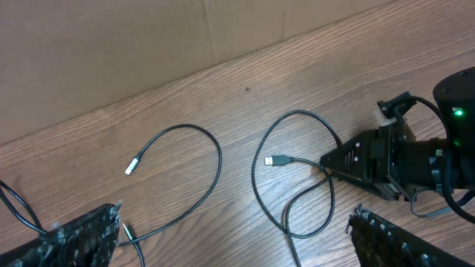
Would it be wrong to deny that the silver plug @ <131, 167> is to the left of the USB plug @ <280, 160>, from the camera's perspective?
yes
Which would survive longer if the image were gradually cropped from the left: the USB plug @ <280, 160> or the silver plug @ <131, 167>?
the USB plug
